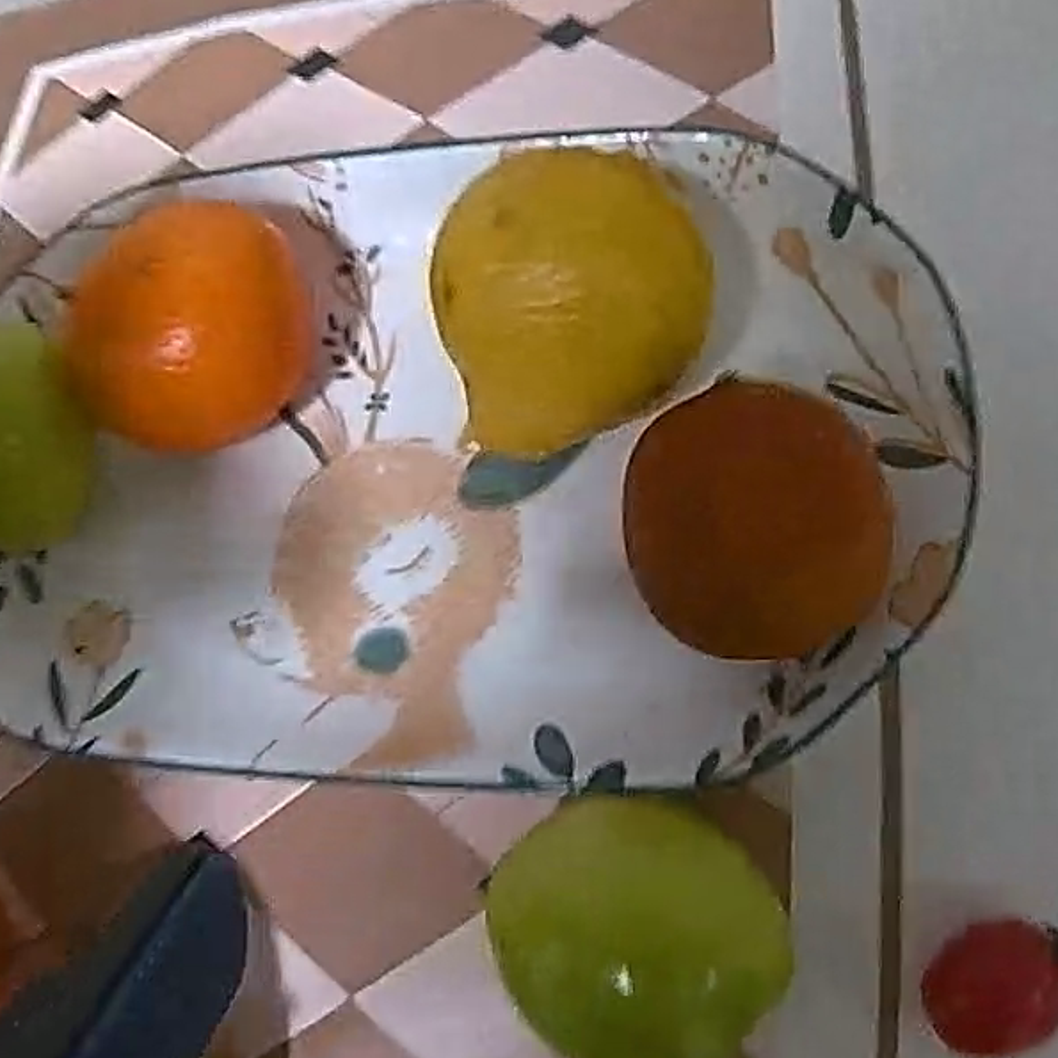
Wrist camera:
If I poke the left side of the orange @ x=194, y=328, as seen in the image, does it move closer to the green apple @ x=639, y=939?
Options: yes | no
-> yes
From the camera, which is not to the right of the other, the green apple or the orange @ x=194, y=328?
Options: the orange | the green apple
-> the orange
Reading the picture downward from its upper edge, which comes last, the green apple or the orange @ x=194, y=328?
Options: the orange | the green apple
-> the green apple
